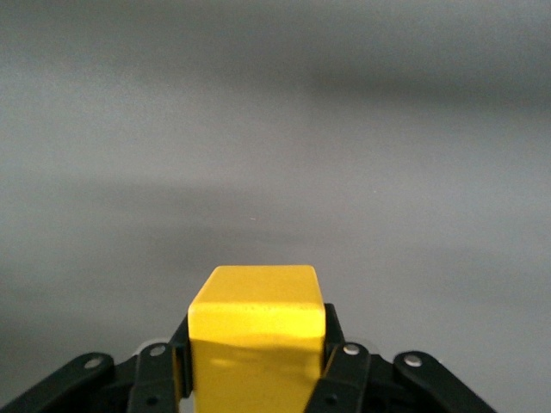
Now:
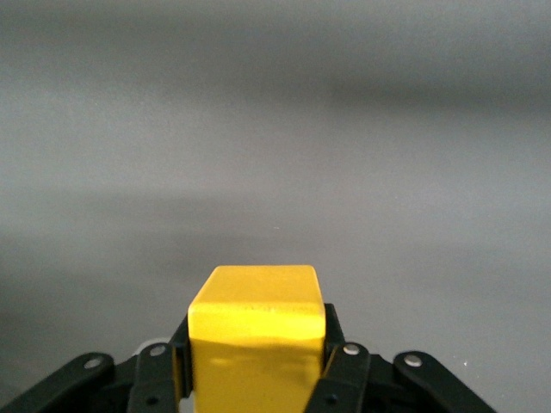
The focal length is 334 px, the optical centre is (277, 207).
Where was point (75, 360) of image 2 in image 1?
on the gripper
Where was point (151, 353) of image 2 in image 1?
on the gripper
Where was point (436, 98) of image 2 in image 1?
[419, 91]
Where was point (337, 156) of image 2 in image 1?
[315, 147]
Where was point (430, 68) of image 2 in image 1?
[414, 59]
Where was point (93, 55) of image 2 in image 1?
[67, 34]
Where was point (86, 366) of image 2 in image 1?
on the gripper
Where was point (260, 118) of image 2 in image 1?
[238, 105]
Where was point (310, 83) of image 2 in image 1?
[290, 71]
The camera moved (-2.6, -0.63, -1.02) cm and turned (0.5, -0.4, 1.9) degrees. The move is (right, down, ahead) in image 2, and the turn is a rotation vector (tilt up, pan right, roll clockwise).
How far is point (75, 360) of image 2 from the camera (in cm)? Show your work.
Match in image 1: it moves with the camera, so can't triangulate
Depth ≈ 10.6 cm
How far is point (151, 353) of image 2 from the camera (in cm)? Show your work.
Match in image 1: it moves with the camera, so can't triangulate
Depth ≈ 11.4 cm
